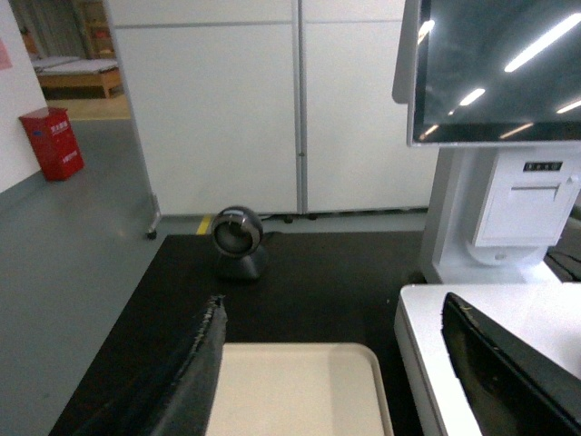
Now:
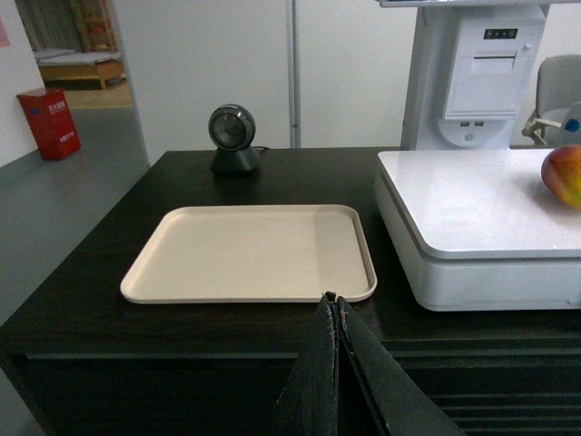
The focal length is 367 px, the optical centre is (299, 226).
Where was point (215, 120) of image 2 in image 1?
[220, 226]
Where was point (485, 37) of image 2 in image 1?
[524, 170]
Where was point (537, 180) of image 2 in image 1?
out of view
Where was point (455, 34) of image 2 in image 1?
[491, 164]
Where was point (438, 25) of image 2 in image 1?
[470, 149]
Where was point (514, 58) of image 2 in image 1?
[557, 189]
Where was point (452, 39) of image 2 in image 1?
[487, 168]
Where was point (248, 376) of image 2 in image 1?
out of view
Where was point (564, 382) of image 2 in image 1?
out of view
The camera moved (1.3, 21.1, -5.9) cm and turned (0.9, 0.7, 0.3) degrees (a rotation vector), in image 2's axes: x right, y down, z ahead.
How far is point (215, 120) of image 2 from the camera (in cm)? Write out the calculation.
In image 1: (220, 226)
Lens distortion: small
With the camera's turn undone = (220, 226) rotated by (-0.9, -0.7, -0.3) degrees = (215, 232)
Disparity in y = 232 − 120 = 112 px
Pixels from centre = 232 − 226 = 6 px
Depth = (focal length × move down − pixels from centre × move ahead) / disparity = (367 × 21.1 − 6 × (-5.9)) / 112 = (7743.7 − (-35.4)) / 112 = 7779.1 / 112 = 69.5 cm
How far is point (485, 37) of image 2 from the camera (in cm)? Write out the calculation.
In image 1: (524, 170)
Lens distortion: small
With the camera's turn undone = (524, 170) rotated by (-0.9, -0.7, -0.3) degrees = (517, 175)
Disparity in y = 175 − 37 = 138 px
Pixels from centre = 175 − 226 = -51 px
Depth = (focal length × move down − pixels from centre × move ahead) / disparity = (367 × 21.1 − (-51) × (-5.9)) / 138 = (7743.7 − 300.9) / 138 = 7442.8 / 138 = 53.9 cm
